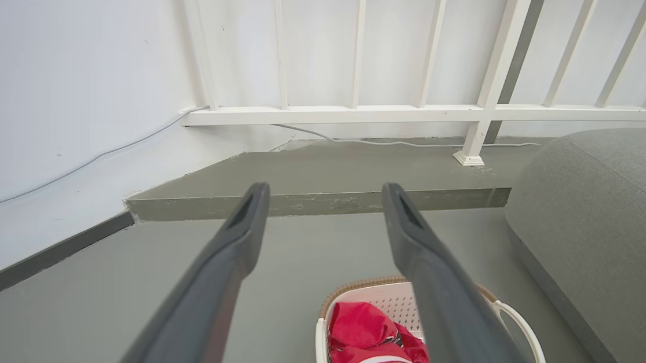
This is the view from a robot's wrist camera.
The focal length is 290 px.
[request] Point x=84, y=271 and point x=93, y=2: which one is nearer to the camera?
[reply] point x=93, y=2
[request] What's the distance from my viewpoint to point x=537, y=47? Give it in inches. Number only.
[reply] 35.9
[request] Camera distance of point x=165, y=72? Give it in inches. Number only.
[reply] 26.0
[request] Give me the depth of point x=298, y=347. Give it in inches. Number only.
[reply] 20.0
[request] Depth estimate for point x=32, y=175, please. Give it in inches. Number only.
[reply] 21.4
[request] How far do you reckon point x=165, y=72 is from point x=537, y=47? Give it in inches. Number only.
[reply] 44.3
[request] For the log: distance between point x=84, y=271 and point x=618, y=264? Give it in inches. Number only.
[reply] 39.6
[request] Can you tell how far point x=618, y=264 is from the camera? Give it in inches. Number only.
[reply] 15.8
